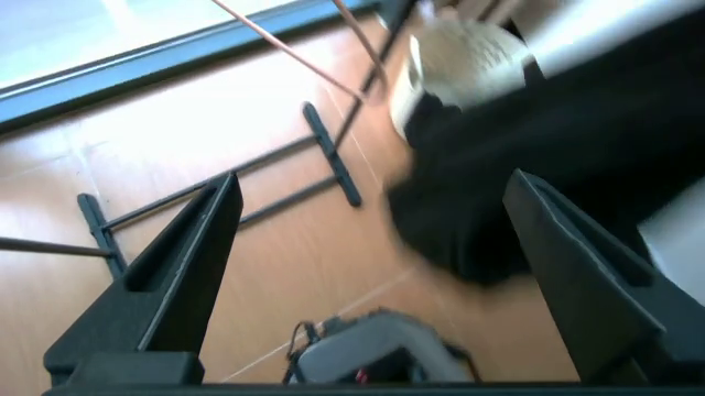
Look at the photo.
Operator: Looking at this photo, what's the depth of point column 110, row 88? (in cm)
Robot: around 110.6 cm
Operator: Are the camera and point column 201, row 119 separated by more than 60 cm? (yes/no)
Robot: yes
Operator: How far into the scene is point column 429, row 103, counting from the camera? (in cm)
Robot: around 101.8 cm
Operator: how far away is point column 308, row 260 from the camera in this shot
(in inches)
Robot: around 45.8 in
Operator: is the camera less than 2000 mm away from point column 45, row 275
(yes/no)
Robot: yes
